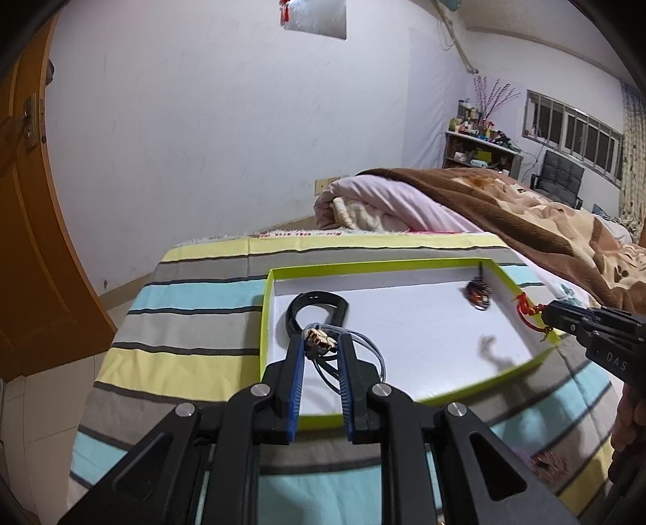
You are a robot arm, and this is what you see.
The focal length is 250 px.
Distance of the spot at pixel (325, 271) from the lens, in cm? Approximately 25.1 cm
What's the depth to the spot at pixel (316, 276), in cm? Approximately 25.1 cm
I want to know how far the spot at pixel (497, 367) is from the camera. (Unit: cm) Approximately 17.6 cm
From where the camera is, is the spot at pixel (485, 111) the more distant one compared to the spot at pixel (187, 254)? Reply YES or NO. YES
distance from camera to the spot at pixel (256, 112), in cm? Approximately 92.8 cm
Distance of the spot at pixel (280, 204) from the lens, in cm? Approximately 126.5 cm
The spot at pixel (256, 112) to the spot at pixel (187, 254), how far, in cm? Approximately 94.5 cm
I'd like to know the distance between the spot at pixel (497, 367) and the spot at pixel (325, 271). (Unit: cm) Approximately 19.8 cm
